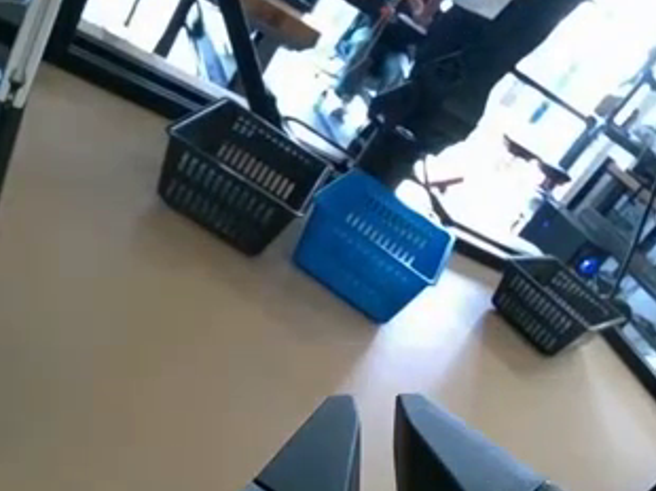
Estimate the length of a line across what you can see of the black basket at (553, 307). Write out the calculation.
True span ~ 10.6 cm
Opposite edges: (508, 264), (585, 336)
Apparent span = sqrt((585 - 508)**2 + (336 - 264)**2) = 105 px
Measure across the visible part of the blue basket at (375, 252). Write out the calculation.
True span ~ 10.2 cm
Opposite edges: (314, 207), (426, 287)
Apparent span = sqrt((426 - 314)**2 + (287 - 207)**2) = 138 px
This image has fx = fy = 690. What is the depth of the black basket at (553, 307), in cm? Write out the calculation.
Distance from the camera = focal length * true span / apparent span = 690 * 10.6 / 105 = 69.7 cm
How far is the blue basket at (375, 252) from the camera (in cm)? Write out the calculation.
Distance from the camera = focal length * true span / apparent span = 690 * 10.2 / 138 = 51.0 cm
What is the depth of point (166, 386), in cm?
34.6
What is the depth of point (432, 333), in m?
0.58
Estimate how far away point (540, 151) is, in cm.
433.3
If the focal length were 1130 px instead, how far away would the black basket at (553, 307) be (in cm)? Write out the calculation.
Distance from the camera = focal length * true span / apparent span = 1130 * 10.6 / 105 = 114.1 cm
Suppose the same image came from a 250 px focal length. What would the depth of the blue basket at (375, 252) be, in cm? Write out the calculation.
Distance from the camera = focal length * true span / apparent span = 250 * 10.2 / 138 = 18.5 cm
